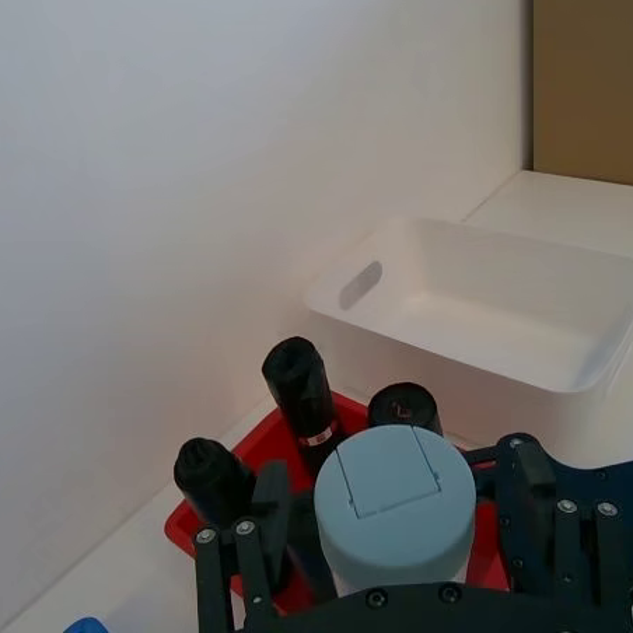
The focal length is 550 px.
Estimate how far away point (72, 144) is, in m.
0.397
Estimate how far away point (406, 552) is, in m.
0.164
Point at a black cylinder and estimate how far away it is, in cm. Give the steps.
Pixel: (406, 402)
Endpoints: (370, 402), (437, 410)
Apparent size = sqrt((437 - 370)^2 + (410 - 402)^2) = 67 px
Real size: about 4.4 cm
Distance = focal length * real size / apparent size = 550 * 4.4 / 67 = 36.1 cm
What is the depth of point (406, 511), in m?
0.168
